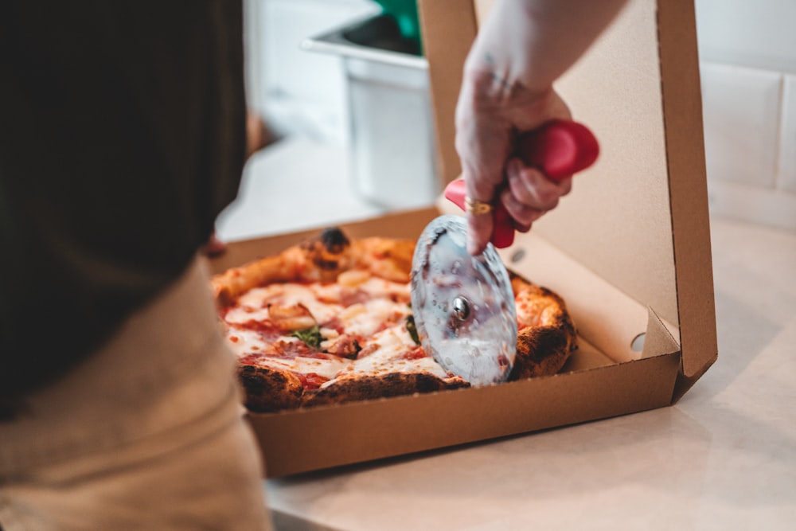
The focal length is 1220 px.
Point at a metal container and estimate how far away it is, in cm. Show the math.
Position in the image: (386, 112)
Opposite edges: (365, 20), (408, 206)
Size in pixels = sqrt((408 - 365)**2 + (206 - 20)**2) = 191 px
True size ~ 20.0 cm
Depth = focal length * true size / size in pixels = 1220 * 20.0 / 191 = 127.7 cm
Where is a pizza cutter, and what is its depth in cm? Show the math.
Position in the image: (483, 280)
Opposite edges: (438, 361), (555, 120)
Size in pixels = sqrt((555 - 438)**2 + (361 - 120)**2) = 268 px
True size ~ 18.0 cm
Depth = focal length * true size / size in pixels = 1220 * 18.0 / 268 = 81.9 cm
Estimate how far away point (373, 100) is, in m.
1.27
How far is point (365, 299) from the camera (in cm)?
98.4
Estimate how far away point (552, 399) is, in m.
0.79
